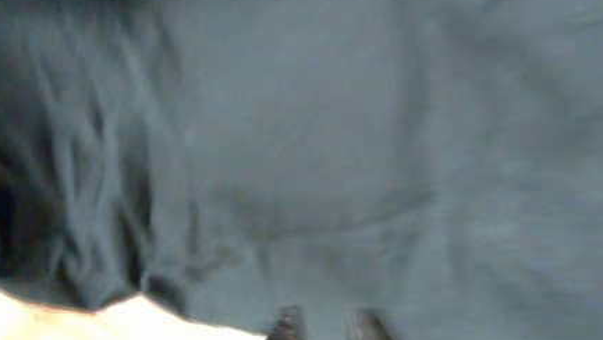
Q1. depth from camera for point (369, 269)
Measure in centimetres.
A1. 21.5 centimetres

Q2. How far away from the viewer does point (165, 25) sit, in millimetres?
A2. 249 millimetres

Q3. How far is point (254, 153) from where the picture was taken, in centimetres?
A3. 23.6 centimetres

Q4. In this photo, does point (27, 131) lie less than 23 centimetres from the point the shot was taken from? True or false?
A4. False

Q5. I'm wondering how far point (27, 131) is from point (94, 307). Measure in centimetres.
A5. 12.5 centimetres

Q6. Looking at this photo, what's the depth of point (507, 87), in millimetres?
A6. 175 millimetres

